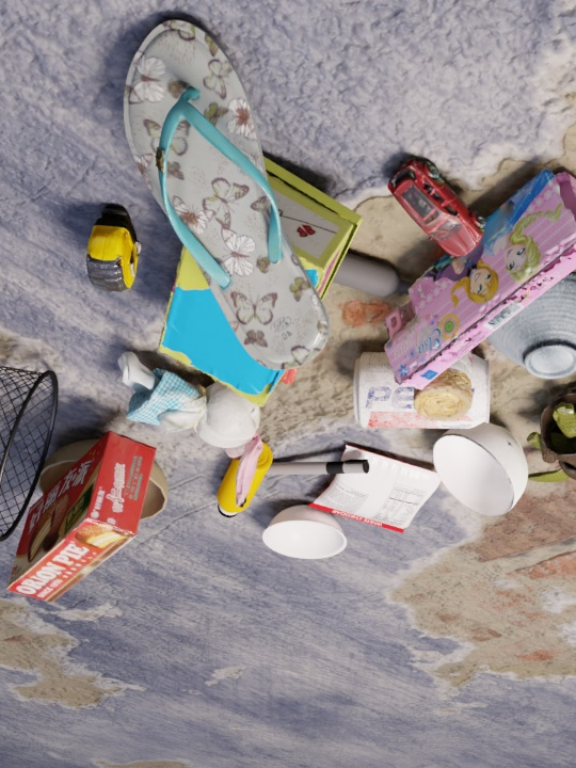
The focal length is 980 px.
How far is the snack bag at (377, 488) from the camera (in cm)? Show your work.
Endpoints: (311, 505), (440, 481)
True span: about 16.4 cm
Span in pixels = sqrt((440 - 311)^2 + (505 - 481)^2) = 131 px
Distance from the camera = focal length * true span / span in pixels = 980 * 16.4 / 131 = 122.7 cm
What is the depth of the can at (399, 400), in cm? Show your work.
Endpoints: (353, 389), (491, 392)
True span: about 14.1 cm
Span in pixels = sqrt((491 - 353)^2 + (392 - 389)^2) = 138 px
Distance from the camera = focal length * true span / span in pixels = 980 * 14.1 / 138 = 100.1 cm
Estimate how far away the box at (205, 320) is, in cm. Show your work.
Endpoints: (298, 175), (209, 376)
True span: about 19.3 cm
Span in pixels = sqrt((298 - 209)^2 + (376 - 175)^2) = 220 px
Distance from the camera = focal length * true span / span in pixels = 980 * 19.3 / 220 = 86.0 cm
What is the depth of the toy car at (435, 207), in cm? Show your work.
Endpoints: (400, 165), (472, 250)
True span: about 9.3 cm
Span in pixels = sqrt((472 - 400)^2 + (250 - 165)^2) = 111 px
Distance from the camera = focal length * true span / span in pixels = 980 * 9.3 / 111 = 82.1 cm
